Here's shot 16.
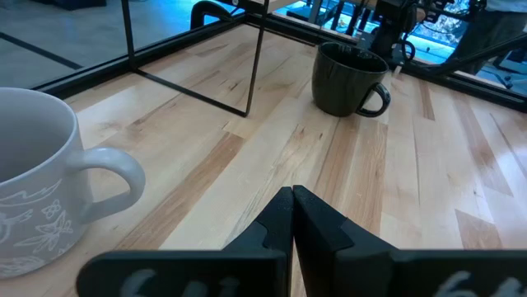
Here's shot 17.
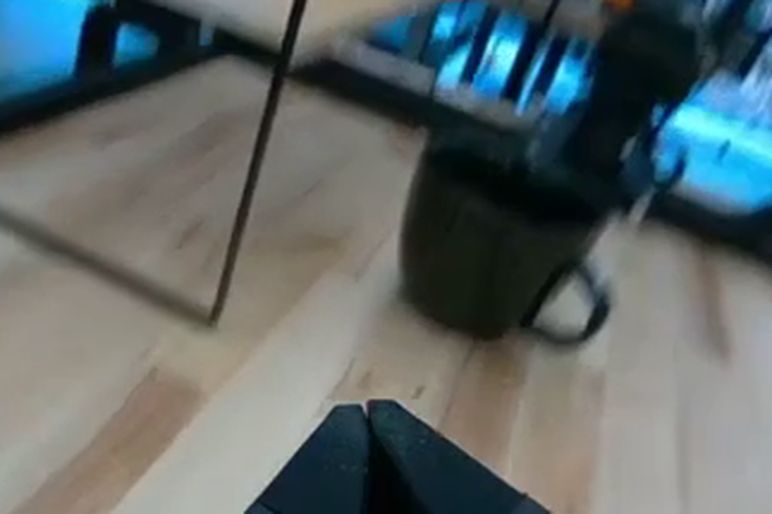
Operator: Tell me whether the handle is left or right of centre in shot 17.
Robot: right
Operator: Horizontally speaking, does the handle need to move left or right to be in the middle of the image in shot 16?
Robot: right
